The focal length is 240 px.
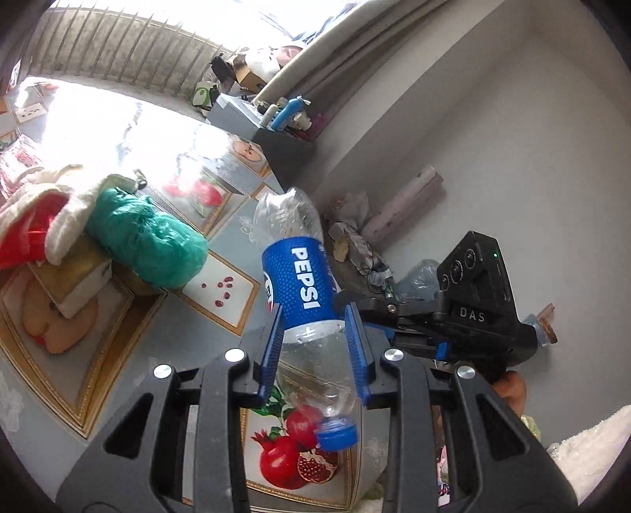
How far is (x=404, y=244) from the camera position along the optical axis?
173.7 centimetres

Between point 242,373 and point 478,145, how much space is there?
1920 millimetres

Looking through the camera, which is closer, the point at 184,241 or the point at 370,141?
the point at 184,241

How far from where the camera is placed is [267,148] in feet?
3.40

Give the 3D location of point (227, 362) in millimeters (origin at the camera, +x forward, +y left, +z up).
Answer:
(71, 30, -37)

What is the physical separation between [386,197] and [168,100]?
1985 mm

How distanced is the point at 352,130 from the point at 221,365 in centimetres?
149.0

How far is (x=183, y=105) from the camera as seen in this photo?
1532 mm

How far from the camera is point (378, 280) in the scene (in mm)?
1492

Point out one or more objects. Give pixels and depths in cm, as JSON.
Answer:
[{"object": "bottle", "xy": [303, 284], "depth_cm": 14.2}, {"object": "glossy patterned table", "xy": [221, 299], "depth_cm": 20.0}]

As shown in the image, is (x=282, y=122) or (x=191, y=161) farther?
(x=282, y=122)

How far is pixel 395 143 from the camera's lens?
4.869 feet

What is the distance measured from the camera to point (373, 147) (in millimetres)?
1410

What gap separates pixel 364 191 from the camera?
172.5 centimetres

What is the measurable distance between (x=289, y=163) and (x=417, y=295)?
112.6 cm

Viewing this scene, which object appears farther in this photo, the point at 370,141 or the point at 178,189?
the point at 370,141

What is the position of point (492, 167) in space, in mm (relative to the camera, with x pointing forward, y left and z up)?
(1300, -1230, 590)

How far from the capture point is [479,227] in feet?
4.58
